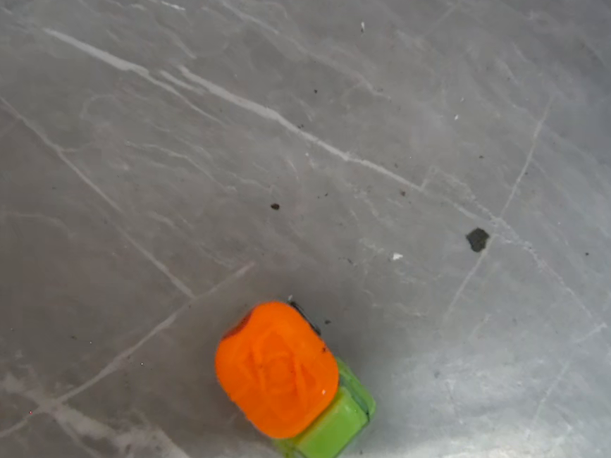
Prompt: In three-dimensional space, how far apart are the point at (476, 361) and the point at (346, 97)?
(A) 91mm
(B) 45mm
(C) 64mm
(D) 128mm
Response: (A)

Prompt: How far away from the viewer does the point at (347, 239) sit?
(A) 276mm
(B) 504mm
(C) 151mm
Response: (C)

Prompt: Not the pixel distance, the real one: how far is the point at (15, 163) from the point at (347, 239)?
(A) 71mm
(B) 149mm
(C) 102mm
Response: (C)

